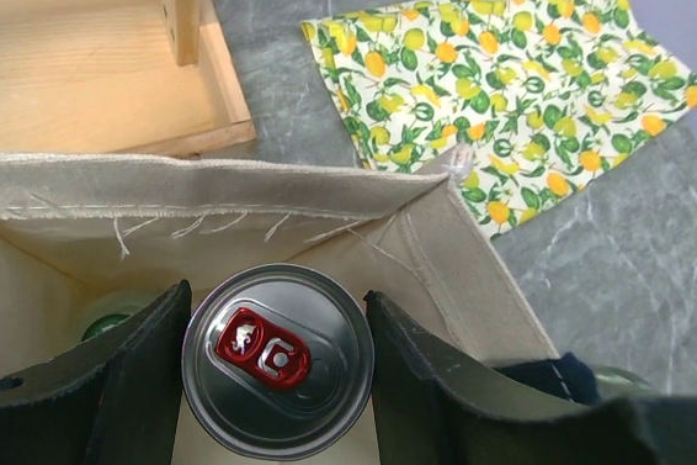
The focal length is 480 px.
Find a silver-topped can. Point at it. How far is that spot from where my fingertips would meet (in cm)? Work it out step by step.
Where the fingertips would meet: at (282, 299), depth ≈ 14.9 cm
Silver-topped can: at (280, 347), depth ≈ 12.6 cm
Ahead = object depth - fingertip depth = 12.6 - 14.9 = -2.3 cm
Right of the fingertips ≈ 0.0 cm
Down from the fingertips ≈ 1.0 cm
Straight-line distance = √(ahead² + right² + down²) = √((-2.3)² + 0.0² + 1.0²) = 2.5 cm
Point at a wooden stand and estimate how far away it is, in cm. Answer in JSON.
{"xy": [58, 63], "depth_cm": 36.9}
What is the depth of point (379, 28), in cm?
43.5
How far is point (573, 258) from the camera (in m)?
0.448
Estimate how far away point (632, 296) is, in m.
0.455
